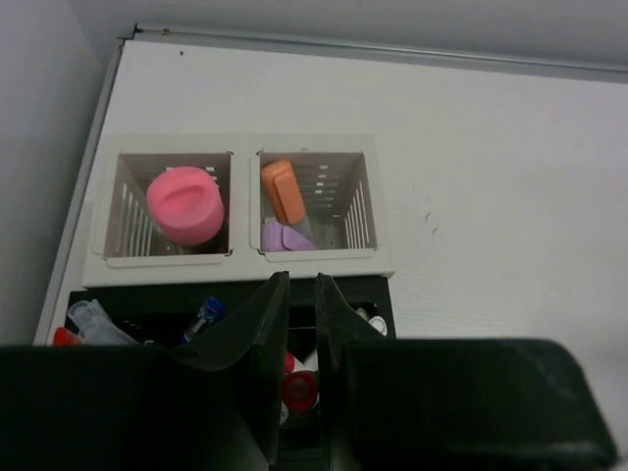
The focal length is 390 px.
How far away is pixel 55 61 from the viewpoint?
0.468 m

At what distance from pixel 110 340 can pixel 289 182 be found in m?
0.146

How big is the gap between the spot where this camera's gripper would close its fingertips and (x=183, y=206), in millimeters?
108

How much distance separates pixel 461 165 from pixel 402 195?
0.085m

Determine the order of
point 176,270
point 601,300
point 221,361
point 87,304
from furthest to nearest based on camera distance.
point 601,300 > point 176,270 > point 87,304 > point 221,361

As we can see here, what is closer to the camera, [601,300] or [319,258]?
[319,258]

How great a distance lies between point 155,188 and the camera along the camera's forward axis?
22.1 cm

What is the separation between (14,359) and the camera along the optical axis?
33 mm

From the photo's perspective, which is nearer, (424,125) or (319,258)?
(319,258)

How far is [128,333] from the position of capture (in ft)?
0.793

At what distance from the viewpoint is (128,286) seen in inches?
8.79

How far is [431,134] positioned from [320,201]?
193 millimetres

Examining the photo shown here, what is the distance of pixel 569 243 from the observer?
0.413m

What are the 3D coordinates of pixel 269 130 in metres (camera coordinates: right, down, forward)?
(-0.054, -0.117, 0.428)

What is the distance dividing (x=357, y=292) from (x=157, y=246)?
0.608 ft

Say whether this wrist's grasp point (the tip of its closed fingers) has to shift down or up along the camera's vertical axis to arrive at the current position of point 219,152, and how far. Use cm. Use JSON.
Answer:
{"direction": "up", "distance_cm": 7.5}

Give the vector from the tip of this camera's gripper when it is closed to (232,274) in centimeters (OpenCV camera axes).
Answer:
(-4.4, 0.4, 8.1)

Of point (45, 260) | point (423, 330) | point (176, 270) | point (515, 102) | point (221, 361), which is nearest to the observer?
point (221, 361)

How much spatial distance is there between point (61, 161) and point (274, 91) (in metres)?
0.286

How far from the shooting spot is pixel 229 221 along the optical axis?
259mm

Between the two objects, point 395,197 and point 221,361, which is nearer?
point 221,361

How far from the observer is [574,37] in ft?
1.751

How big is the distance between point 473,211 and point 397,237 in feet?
0.308

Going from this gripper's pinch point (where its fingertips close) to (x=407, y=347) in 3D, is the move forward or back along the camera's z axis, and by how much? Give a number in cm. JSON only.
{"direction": "back", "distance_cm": 11.6}

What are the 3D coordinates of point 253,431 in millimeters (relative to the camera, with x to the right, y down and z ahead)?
(-12, 37, 72)

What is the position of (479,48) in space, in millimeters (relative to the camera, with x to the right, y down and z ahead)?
(232, -269, 547)

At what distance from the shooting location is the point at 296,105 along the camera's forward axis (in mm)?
447
